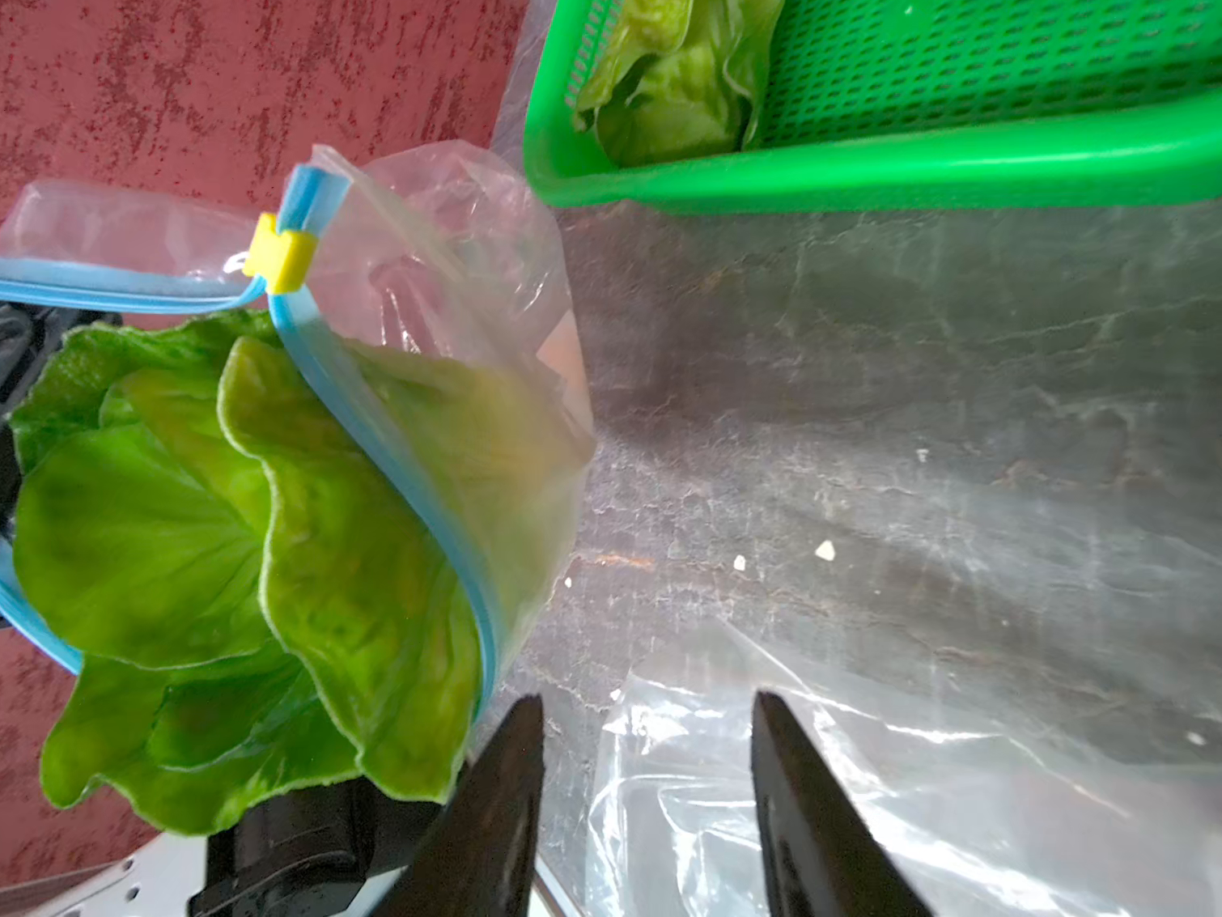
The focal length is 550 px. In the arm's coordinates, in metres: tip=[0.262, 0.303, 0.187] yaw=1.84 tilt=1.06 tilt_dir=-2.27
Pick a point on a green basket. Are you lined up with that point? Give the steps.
Green basket: at (1135, 85)
Spot straight below the gripper: (964, 677)
Offset right in the picture ~ 0.096 m
Offset up in the picture ~ 0.197 m
Picture right, in the arm's axes = (cos(yaw), sin(yaw)) = (cos(1.84), sin(1.84)) = (-0.266, 0.964)
Picture up, in the arm's axes = (-sin(yaw), cos(yaw)) = (-0.964, -0.266)
Move = offset right * picture right + offset up * picture up = 0.096 * (-0.266, 0.964) + 0.197 * (-0.964, -0.266) = (-0.215, 0.040) m
Goal = tip + move = (0.262, 0.303) + (-0.215, 0.040) = (0.047, 0.343) m
Distance to move = sqrt((-0.215)**2 + 0.040**2) = 0.219 m
Lined up (within 0.02 m)? 0.219 >= 0.02, so no
